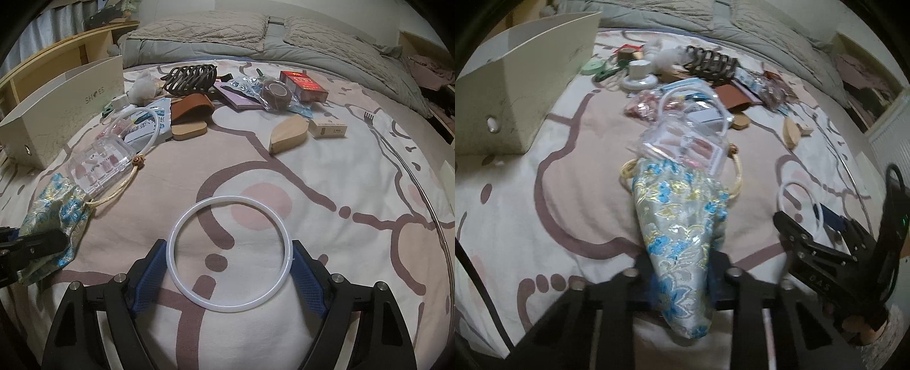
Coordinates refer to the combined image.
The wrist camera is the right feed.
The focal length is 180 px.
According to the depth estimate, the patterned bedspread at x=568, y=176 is 0.12 m from the camera.
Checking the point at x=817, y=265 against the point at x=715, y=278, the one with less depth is the point at x=715, y=278.
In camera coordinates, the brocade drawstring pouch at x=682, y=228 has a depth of 0.10 m.
